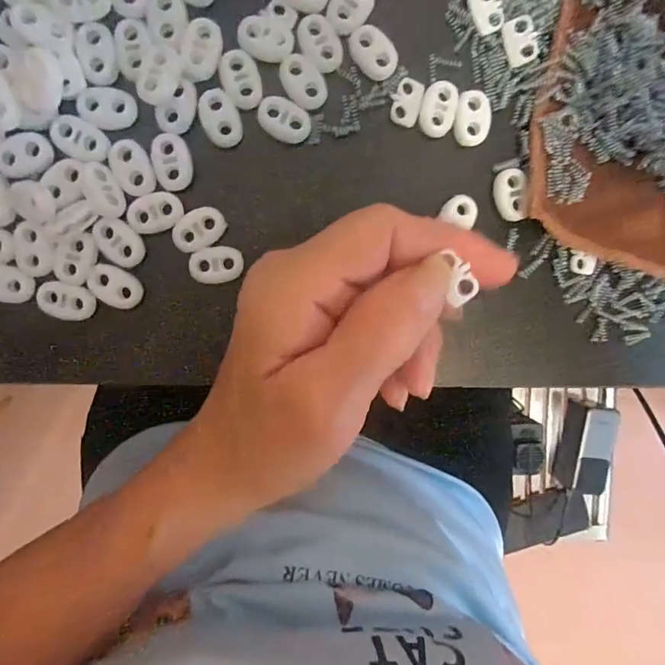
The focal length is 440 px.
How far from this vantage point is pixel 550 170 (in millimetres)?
199

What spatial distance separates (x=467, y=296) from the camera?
14.5 centimetres

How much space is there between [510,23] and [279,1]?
0.098m

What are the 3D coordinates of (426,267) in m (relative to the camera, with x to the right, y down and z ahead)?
(0.030, -0.020, 0.139)

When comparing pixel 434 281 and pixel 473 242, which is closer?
pixel 434 281

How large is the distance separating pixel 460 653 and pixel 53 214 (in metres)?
0.257

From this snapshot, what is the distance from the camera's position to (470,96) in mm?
191

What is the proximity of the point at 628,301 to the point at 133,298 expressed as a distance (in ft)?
0.741

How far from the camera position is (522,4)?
188 mm

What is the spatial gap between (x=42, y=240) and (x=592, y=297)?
0.796ft

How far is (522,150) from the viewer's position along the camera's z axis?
19.9 centimetres

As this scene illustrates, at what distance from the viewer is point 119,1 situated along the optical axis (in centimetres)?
17.4

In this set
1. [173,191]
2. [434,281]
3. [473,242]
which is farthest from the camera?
[173,191]

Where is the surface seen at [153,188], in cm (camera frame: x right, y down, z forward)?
(-7.4, -6.0, 18.4)

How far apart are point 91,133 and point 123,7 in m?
0.050

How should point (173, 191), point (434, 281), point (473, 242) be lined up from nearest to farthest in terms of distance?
1. point (434, 281)
2. point (473, 242)
3. point (173, 191)

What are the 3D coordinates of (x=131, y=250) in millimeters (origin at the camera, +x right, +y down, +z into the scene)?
(-84, -34, 185)

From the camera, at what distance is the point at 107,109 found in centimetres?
17.9

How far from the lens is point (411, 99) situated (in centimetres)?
19.3

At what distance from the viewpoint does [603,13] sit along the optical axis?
19.1cm

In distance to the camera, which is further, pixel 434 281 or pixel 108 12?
pixel 108 12

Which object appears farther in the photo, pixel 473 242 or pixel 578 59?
pixel 578 59

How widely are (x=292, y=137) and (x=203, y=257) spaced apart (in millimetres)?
63
